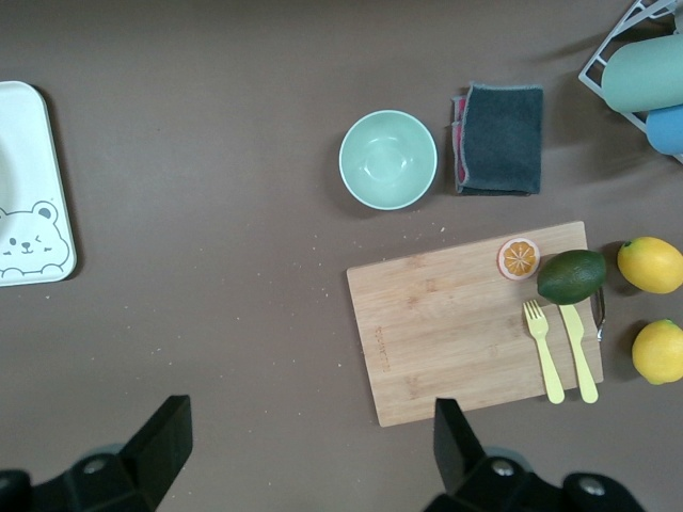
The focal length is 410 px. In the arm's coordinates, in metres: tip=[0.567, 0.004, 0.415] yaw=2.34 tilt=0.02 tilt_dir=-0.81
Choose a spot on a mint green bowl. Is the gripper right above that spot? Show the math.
Mint green bowl: at (387, 154)
Where the gripper would land: (338, 265)
Error right in the picture ≈ 0.067 m
Error up in the picture ≈ 0.150 m
Picture right, in the arm's axes = (cos(yaw), sin(yaw)) = (cos(2.34), sin(2.34)) = (-0.696, 0.718)
Picture up, in the arm's axes = (-sin(yaw), cos(yaw)) = (-0.718, -0.696)
Move = error right * picture right + error up * picture up = 0.067 * (-0.696, 0.718) + 0.150 * (-0.718, -0.696) = (-0.154, -0.056) m
Target = tip + move = (0.567, 0.004) + (-0.154, -0.056) = (0.413, -0.052) m
Distance to move = sqrt((-0.154)^2 + (-0.056)^2) = 0.164 m
Lined up (within 0.02 m)? 0.164 >= 0.02, so no
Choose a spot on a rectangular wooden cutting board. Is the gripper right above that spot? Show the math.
Rectangular wooden cutting board: at (444, 333)
Where the gripper would land: (338, 265)
Error right in the picture ≈ 0.147 m
Error up in the picture ≈ -0.095 m
Picture right, in the arm's axes = (cos(yaw), sin(yaw)) = (cos(2.34), sin(2.34)) = (-0.696, 0.718)
Picture up, in the arm's axes = (-sin(yaw), cos(yaw)) = (-0.718, -0.696)
Move = error right * picture right + error up * picture up = 0.147 * (-0.696, 0.718) + (-0.095) * (-0.718, -0.696) = (-0.034, 0.172) m
Target = tip + move = (0.567, 0.004) + (-0.034, 0.172) = (0.533, 0.176) m
Distance to move = sqrt((-0.034)^2 + 0.172^2) = 0.175 m
Lined up (within 0.02 m)? 0.175 >= 0.02, so no
